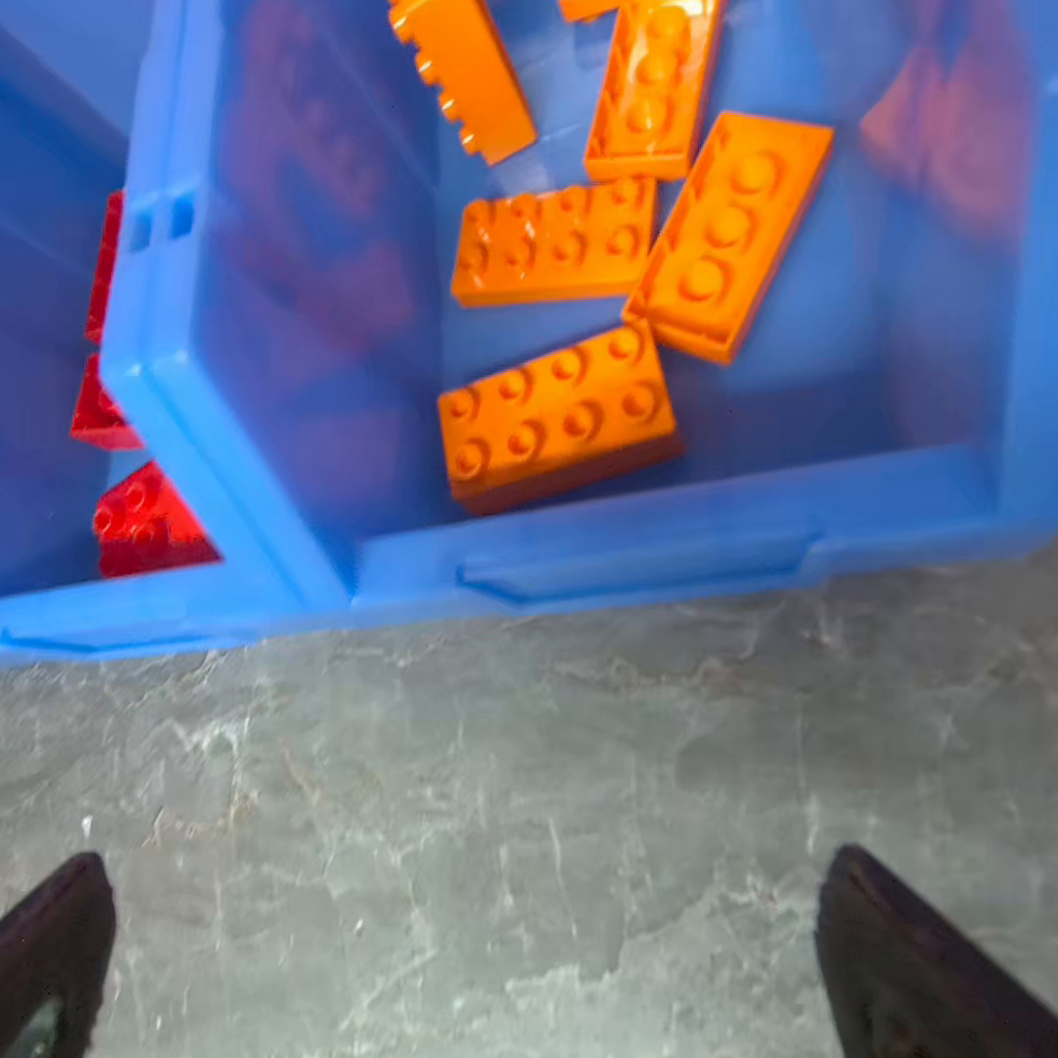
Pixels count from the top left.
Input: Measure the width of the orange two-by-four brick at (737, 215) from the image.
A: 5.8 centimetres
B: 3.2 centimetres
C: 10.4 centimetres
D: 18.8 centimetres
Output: B
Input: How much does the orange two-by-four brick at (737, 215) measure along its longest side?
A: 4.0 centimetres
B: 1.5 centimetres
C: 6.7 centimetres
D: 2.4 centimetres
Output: C
